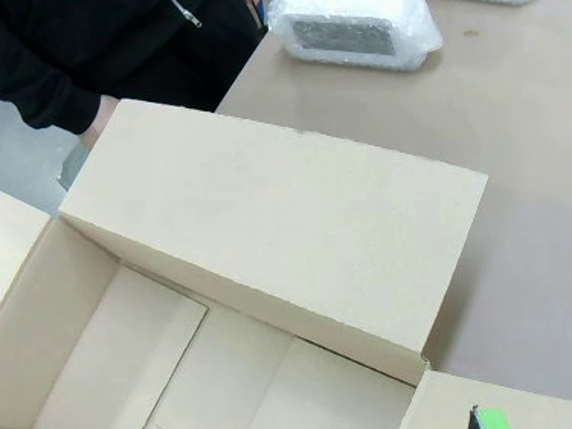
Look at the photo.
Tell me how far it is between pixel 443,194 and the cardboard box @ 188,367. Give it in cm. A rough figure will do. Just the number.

27

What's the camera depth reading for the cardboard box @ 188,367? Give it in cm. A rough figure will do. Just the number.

47

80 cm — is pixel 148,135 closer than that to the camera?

yes

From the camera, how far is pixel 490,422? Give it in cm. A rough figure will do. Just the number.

12

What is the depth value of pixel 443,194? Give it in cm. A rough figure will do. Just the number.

34

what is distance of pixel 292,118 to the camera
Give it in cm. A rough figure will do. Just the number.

57

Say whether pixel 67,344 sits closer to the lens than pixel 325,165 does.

no

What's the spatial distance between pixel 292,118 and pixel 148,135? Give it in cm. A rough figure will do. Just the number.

16

